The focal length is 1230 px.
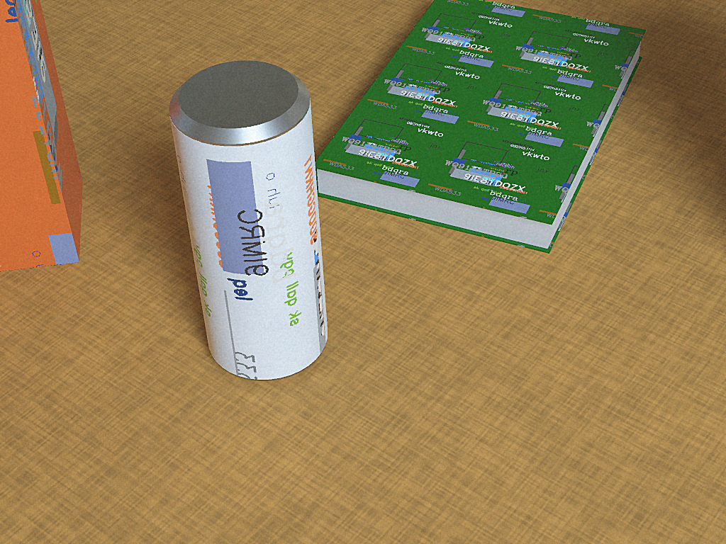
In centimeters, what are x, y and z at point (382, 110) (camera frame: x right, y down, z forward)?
(1.0, -8.5, 64.9)

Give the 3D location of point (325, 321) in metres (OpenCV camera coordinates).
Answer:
(-0.016, 0.022, 0.538)

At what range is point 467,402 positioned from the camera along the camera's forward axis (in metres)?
0.522

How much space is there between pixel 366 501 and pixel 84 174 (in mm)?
261

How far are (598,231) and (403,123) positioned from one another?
117mm

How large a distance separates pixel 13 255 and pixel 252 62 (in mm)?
181

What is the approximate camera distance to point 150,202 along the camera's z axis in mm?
629

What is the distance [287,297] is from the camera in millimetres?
501

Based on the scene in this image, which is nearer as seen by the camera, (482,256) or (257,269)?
(257,269)

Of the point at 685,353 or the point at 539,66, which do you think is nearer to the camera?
the point at 685,353

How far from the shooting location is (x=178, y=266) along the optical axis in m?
0.592

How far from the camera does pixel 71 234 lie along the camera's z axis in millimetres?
584

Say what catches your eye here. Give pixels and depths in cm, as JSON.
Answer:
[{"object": "book", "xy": [484, 120], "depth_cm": 63.9}]

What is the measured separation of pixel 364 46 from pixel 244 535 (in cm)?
35.1

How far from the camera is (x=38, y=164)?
555mm

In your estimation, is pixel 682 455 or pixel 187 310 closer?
pixel 682 455

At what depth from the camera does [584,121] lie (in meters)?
0.636

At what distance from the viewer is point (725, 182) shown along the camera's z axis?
62.5cm
